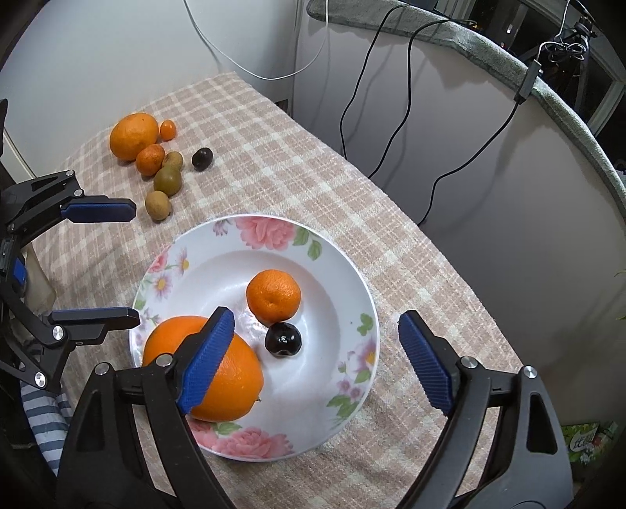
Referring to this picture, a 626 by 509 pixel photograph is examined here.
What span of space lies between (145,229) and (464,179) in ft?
1.447

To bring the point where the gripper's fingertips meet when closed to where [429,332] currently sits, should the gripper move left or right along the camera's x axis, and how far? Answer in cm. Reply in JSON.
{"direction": "right", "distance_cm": 4.7}

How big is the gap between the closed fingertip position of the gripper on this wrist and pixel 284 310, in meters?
0.033

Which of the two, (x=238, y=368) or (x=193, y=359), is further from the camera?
(x=238, y=368)

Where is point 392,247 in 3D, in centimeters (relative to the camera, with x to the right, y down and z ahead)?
(7.5, 0.0, 22.6)

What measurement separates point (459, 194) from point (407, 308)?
0.260m

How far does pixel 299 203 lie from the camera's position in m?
0.236

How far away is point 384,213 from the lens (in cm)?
24.3

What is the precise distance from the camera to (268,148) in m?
0.267

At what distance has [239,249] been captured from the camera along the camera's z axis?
184 millimetres

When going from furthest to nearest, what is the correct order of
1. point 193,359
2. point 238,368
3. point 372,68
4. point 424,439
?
point 372,68, point 424,439, point 238,368, point 193,359

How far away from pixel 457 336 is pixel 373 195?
0.561 ft

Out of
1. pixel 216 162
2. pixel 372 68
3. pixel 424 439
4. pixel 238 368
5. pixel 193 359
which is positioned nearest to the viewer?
pixel 193 359

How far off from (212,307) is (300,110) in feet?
1.806

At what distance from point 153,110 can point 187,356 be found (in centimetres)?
42.8

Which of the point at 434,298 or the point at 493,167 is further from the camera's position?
the point at 493,167

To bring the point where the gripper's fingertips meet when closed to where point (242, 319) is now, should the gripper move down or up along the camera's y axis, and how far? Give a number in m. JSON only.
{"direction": "down", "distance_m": 0.020}

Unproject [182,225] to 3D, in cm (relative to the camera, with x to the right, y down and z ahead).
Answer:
(-13.0, -2.1, 21.1)

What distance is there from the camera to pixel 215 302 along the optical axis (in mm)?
178

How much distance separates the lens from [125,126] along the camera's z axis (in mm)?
203

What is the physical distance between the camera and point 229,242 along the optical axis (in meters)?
0.182

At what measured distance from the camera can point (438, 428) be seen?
0.484 feet

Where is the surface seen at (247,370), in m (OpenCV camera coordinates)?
(-0.037, 0.068, 0.117)

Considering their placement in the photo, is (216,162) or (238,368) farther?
(216,162)

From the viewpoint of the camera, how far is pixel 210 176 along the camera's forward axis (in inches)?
9.47

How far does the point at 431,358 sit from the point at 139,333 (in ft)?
0.602

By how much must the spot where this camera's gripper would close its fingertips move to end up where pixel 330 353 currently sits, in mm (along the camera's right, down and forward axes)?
(10, 39, 31)
